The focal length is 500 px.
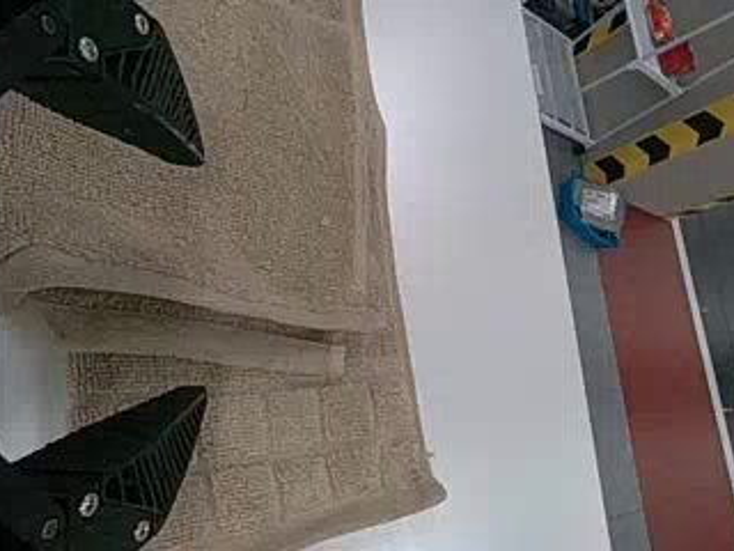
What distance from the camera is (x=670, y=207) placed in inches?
93.68

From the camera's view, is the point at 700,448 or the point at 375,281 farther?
the point at 700,448

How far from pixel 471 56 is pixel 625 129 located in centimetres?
192.1

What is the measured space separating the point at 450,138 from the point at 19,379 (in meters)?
0.290

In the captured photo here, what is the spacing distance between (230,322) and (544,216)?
27.7 centimetres

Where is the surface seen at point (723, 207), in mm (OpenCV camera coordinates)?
(2399, -455, 3195)

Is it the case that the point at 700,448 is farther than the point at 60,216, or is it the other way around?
the point at 700,448

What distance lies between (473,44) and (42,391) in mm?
385

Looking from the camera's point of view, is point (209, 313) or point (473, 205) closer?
point (209, 313)

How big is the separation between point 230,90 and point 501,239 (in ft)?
0.687

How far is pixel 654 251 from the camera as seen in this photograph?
239.1 cm

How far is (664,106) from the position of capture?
6.124 ft

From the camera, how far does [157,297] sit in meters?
0.207

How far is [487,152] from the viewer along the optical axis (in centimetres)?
38.1

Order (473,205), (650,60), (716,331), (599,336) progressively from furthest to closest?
(716,331) → (599,336) → (650,60) → (473,205)

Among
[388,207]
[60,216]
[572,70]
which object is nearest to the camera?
[60,216]

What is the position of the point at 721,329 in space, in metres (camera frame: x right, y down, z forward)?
(1.955, 0.299, 2.624)

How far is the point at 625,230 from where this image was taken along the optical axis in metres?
2.258

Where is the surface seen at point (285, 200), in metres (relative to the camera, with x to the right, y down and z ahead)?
(-0.041, -0.038, 0.258)

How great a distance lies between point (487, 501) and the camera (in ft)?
0.963

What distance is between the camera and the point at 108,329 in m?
0.198

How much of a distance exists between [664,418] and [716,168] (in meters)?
1.084

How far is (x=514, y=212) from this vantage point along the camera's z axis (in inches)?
14.93
